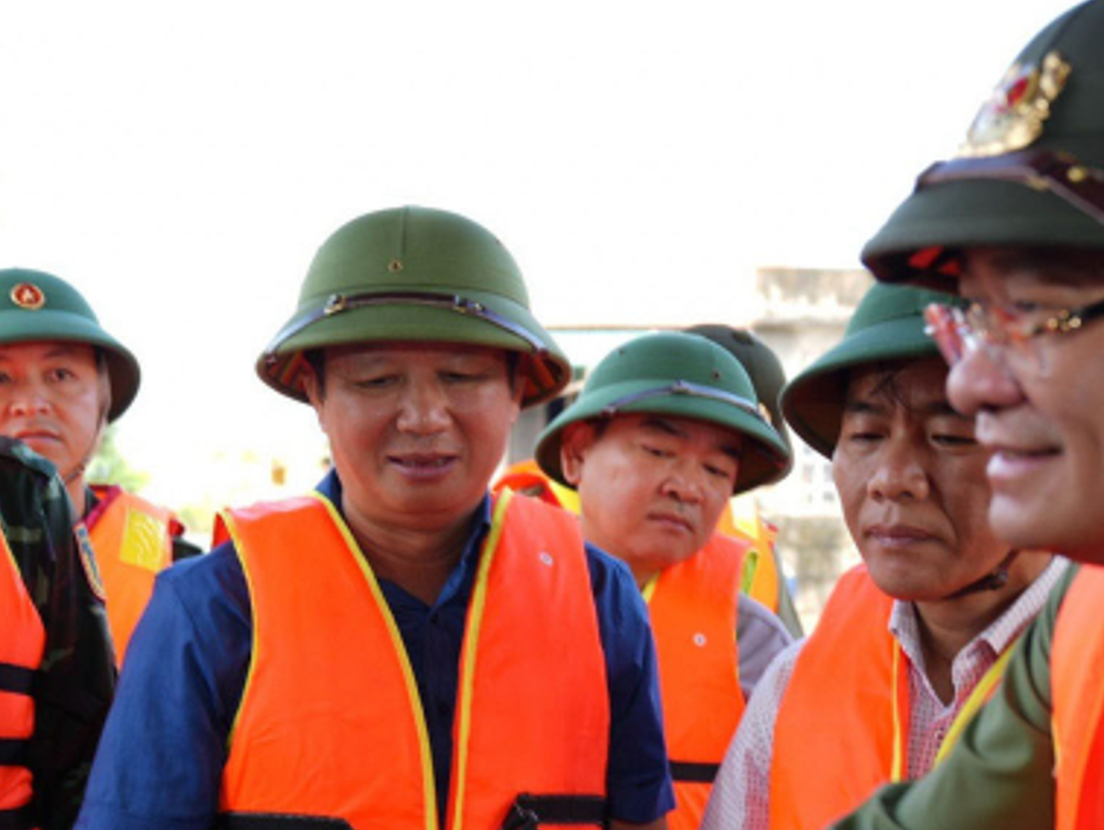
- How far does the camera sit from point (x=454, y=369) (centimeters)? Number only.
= 182
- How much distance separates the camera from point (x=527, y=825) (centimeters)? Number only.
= 175
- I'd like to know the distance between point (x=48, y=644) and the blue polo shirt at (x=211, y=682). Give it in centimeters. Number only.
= 31
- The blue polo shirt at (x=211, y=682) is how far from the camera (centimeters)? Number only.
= 172
